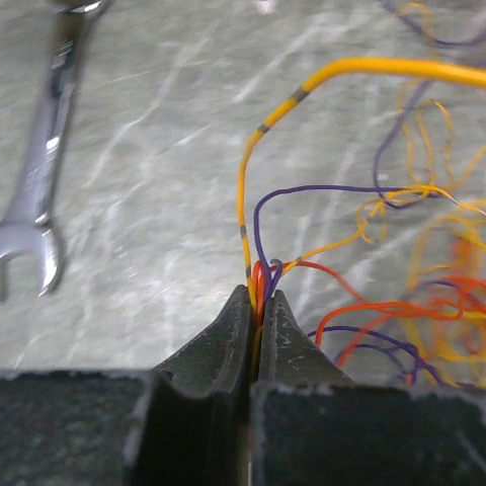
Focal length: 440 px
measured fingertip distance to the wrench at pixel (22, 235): 18 centimeters
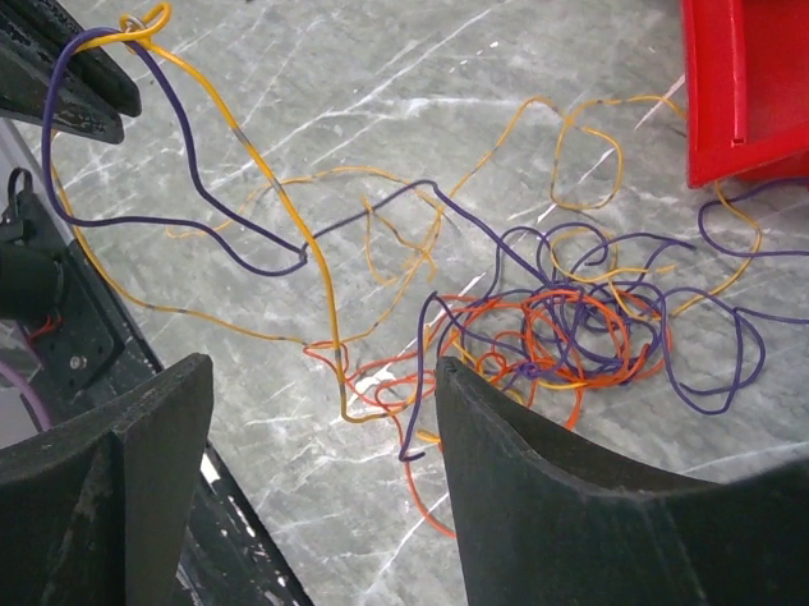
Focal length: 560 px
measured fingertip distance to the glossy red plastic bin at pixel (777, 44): 30 centimeters
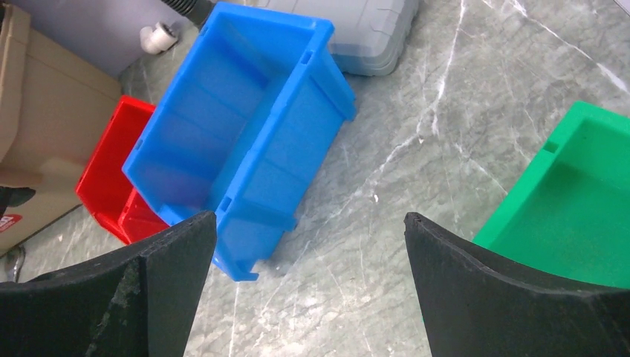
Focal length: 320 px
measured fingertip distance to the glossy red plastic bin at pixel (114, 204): 42 centimeters
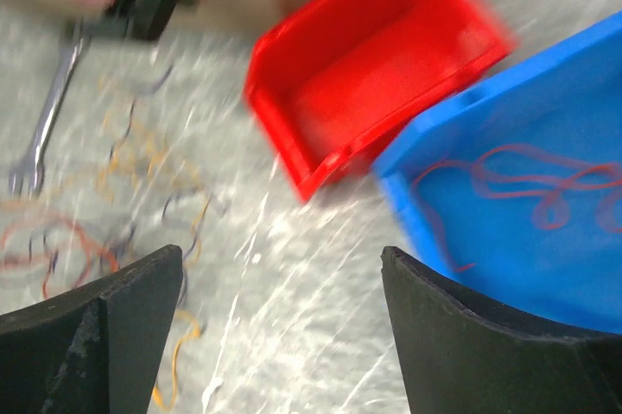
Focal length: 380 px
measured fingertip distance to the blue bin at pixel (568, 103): 27 centimeters
